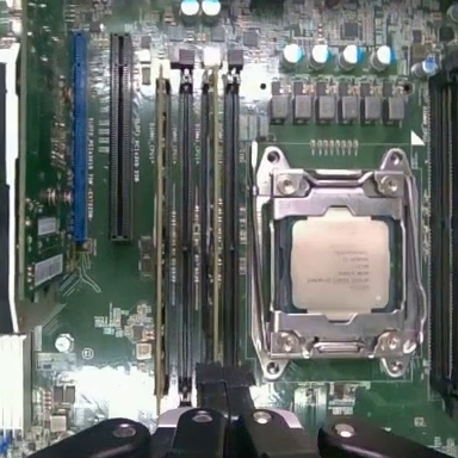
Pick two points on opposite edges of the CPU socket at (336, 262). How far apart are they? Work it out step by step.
Actual size ≈ 8.3 cm
Edge pixels: (335, 169), (338, 356)
Apparent size = √((338 - 335)² + (356 - 169)²) = 187 px
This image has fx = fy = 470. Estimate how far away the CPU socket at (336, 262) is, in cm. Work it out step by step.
Depth = focal length · actual size / apparent size = 470 · 8.3 / 187 = 20.9 cm
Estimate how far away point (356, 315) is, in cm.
20.6
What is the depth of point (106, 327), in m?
0.210
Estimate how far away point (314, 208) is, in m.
0.207
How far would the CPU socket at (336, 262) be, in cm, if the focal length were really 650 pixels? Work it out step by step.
Depth = focal length · actual size / apparent size = 650 · 8.3 / 187 = 28.9 cm
